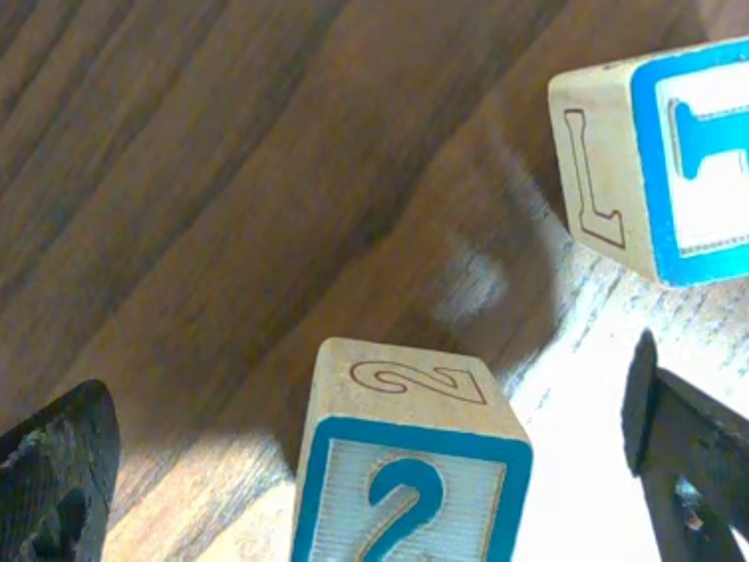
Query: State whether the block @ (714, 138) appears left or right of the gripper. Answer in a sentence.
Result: The lateral correction needed for the block @ (714, 138) is to the right.
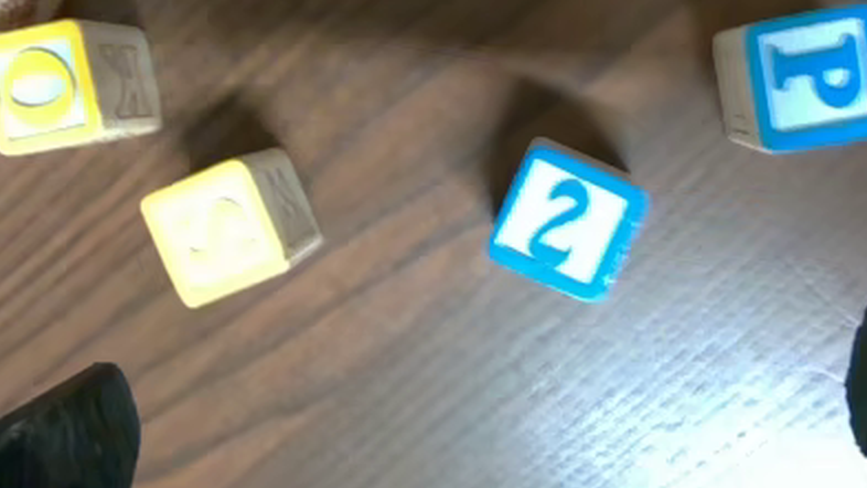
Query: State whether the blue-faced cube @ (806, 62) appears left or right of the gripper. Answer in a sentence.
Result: The lateral correction needed for the blue-faced cube @ (806, 62) is to the right.
